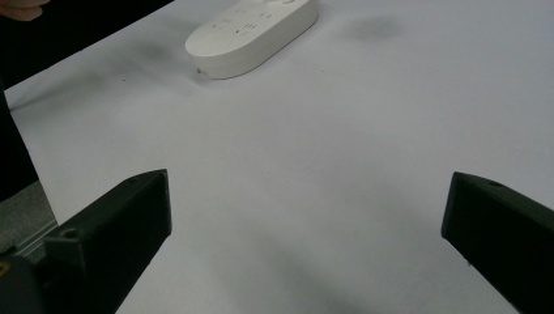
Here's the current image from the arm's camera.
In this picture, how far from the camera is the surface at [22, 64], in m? 0.51 meters
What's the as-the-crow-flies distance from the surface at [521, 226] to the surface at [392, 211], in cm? 10 centimeters
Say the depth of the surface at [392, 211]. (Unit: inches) 7 inches
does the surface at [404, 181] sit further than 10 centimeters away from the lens yep
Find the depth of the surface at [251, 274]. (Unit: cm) 17 centimeters
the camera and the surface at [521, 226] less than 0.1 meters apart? yep
